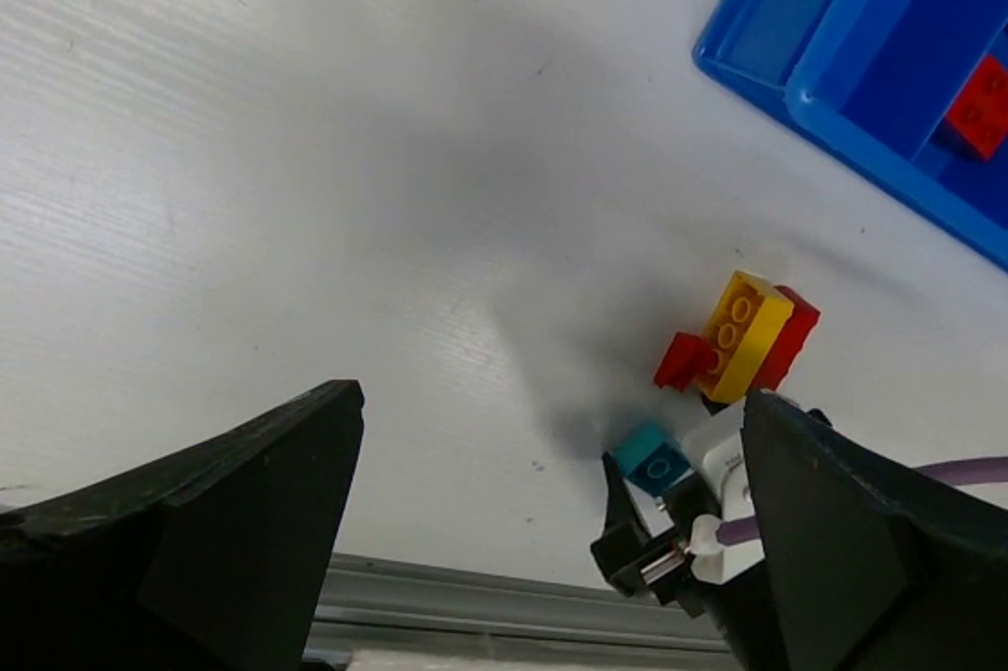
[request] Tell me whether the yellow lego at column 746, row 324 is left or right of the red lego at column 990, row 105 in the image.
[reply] left
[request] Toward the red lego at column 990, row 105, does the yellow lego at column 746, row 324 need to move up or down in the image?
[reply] up
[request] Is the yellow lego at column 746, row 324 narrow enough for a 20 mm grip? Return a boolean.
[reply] false
